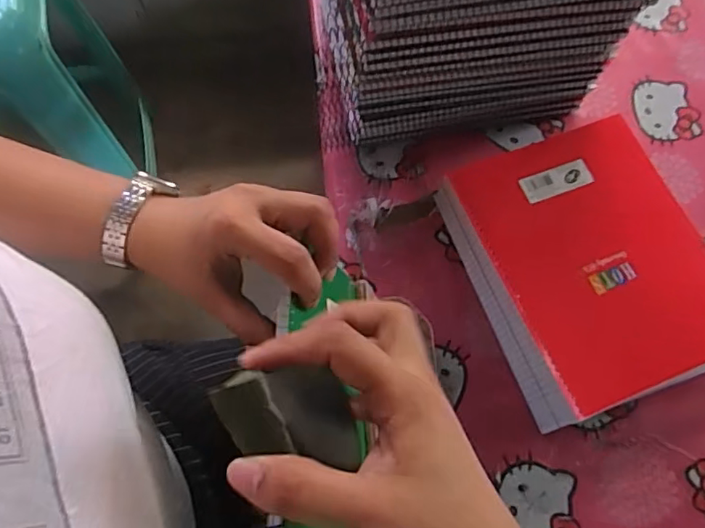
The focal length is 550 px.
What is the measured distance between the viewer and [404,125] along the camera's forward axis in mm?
556

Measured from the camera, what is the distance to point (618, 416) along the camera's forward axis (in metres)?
0.488

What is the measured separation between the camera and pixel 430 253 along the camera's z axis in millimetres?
541

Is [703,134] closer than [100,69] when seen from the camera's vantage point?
Yes

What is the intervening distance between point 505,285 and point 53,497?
1.253 feet

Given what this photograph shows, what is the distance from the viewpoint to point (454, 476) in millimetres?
211

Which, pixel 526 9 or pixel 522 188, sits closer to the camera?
pixel 526 9

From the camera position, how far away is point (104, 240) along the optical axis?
1.100 feet

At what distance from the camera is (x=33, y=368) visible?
0.234m

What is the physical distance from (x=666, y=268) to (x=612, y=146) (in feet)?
0.439

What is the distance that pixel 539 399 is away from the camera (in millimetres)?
474

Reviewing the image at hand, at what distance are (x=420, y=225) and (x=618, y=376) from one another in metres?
0.224

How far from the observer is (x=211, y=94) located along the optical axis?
4.480 feet

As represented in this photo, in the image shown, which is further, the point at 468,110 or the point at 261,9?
the point at 261,9

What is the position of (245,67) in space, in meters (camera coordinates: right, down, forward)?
(-0.262, -0.483, 1.345)

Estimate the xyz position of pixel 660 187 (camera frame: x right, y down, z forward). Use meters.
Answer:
(0.303, -0.075, 0.532)

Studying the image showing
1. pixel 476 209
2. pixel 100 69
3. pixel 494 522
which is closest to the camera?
pixel 494 522

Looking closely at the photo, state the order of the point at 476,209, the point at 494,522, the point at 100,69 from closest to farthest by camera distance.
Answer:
the point at 494,522
the point at 476,209
the point at 100,69

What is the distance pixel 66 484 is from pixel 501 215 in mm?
414

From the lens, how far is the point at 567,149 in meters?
0.535

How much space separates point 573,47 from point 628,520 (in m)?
0.421

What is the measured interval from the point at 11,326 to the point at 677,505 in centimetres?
51.2

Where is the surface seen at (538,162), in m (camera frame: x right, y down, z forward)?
(0.182, -0.100, 0.532)
